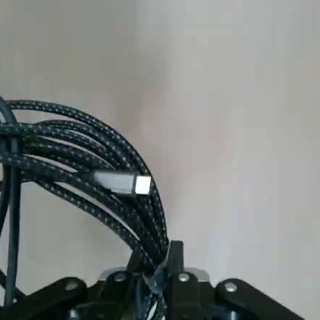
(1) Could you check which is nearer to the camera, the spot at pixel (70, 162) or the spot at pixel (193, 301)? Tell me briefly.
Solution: Going with the spot at pixel (193, 301).
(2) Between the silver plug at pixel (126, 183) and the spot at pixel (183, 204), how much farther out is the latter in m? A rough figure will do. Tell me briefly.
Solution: I'd say 0.21 m.
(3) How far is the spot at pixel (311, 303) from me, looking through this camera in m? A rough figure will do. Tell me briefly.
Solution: Maybe 0.38 m.
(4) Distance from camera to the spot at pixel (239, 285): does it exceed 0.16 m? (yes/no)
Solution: No.
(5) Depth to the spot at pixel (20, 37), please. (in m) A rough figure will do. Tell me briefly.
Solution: About 0.29 m.
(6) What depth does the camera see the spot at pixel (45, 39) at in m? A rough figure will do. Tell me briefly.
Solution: The depth is 0.29 m.
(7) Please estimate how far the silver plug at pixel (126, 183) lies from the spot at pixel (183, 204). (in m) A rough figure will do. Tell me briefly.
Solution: 0.22 m
